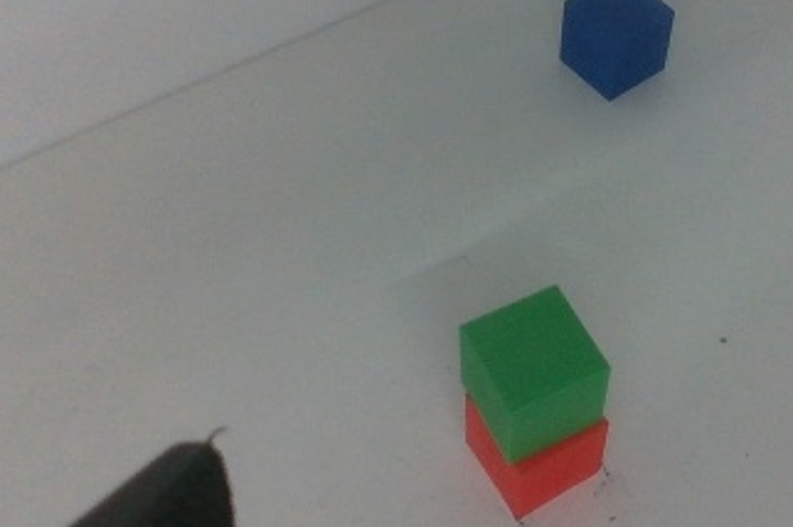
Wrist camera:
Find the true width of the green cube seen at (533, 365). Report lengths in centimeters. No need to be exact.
6 centimeters
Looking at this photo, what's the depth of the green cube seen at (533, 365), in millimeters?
484 millimeters
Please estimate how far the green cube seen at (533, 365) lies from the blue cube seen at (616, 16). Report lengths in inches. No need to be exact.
12 inches
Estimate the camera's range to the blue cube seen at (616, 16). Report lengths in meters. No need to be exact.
0.71 meters
